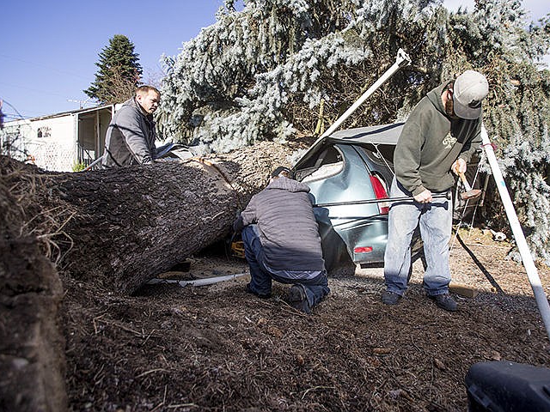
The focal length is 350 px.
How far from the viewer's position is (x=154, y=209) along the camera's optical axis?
2.88 meters

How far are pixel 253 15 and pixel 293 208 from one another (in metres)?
3.53

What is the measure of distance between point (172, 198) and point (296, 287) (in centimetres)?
133

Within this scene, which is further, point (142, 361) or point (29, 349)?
point (142, 361)

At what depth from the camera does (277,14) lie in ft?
16.9

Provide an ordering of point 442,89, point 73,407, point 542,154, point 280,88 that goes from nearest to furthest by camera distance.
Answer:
point 73,407
point 442,89
point 542,154
point 280,88

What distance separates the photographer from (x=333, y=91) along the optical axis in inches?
222

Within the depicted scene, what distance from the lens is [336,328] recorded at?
251 cm

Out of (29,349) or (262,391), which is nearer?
(29,349)

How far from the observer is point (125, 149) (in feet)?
13.4

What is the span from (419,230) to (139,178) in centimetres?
271

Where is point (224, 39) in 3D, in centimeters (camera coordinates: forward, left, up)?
(544, 78, 259)

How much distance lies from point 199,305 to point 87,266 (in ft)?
2.77

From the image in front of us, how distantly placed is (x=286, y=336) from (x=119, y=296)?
3.43 ft

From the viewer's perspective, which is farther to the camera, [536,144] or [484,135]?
[536,144]

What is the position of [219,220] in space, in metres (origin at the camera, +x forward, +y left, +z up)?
(3.81, 0.60, -0.15)

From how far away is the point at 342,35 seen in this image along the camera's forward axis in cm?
490

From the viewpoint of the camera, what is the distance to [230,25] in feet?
17.7

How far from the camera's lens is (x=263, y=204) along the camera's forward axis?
3.35 meters

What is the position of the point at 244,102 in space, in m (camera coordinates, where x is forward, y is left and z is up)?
(5.37, 0.47, 1.58)

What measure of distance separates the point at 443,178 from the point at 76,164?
1371 cm

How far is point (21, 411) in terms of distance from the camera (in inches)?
33.2

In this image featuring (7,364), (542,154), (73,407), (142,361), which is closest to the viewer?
(7,364)
